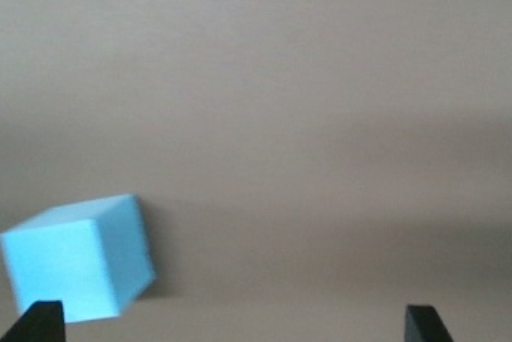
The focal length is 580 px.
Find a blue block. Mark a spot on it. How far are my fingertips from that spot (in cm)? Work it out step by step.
Where the fingertips would meet: pixel (240, 315), depth ≈ 16.4 cm
Blue block: pixel (81, 253), depth ≈ 33.5 cm
Ahead = object depth - fingertip depth = 33.5 - 16.4 = 17.1 cm
Right of the fingertips ≈ -10.4 cm
Down from the fingertips ≈ 2.6 cm
Distance = sqrt(ahead^2 + right^2 + down^2) = sqrt(17.1^2 + (-10.4)^2 + 2.6^2) = 20.2 cm
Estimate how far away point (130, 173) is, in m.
0.39
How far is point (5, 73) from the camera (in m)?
0.40
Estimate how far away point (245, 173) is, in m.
0.38
